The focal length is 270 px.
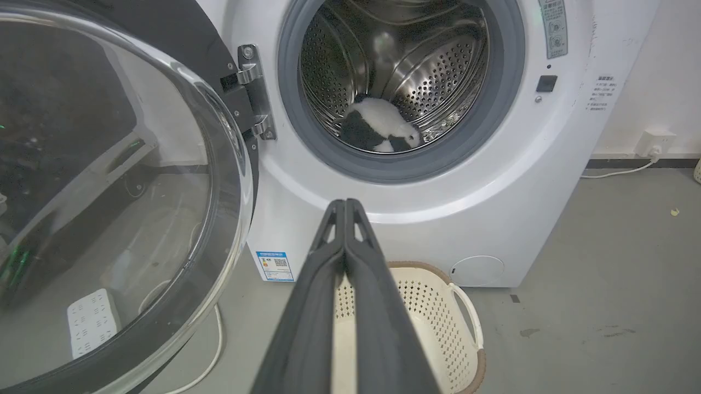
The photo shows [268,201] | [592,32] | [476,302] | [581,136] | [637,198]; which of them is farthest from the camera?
[637,198]

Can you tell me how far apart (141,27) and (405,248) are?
51.3cm

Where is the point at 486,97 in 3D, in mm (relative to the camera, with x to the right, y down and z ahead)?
(207, -140, 394)

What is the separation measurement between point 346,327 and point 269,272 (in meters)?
0.223

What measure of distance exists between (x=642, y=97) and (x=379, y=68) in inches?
35.57

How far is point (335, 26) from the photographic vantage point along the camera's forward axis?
0.651m

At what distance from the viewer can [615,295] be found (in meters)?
0.597

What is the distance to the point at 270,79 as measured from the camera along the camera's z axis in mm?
386

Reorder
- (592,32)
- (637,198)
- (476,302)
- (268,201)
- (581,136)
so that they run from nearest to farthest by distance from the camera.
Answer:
1. (592,32)
2. (581,136)
3. (268,201)
4. (476,302)
5. (637,198)

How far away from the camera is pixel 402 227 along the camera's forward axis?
51.4 cm

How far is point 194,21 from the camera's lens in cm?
26.6

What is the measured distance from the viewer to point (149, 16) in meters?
0.226

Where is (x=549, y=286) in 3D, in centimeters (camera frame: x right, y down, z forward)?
(48.9, 23.3, 63.3)

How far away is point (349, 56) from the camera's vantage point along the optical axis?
0.693 metres

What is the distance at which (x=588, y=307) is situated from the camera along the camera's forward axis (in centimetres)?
58.2

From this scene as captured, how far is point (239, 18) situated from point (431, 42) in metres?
0.479

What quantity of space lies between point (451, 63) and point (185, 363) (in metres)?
0.905

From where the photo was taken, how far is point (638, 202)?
82.8 cm

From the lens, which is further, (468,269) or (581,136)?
(468,269)

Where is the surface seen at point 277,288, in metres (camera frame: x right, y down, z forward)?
(-0.181, 0.248, 0.679)

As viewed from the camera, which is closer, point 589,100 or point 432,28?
point 589,100

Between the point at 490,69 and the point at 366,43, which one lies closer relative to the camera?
the point at 490,69

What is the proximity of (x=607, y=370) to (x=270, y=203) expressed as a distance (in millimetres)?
724
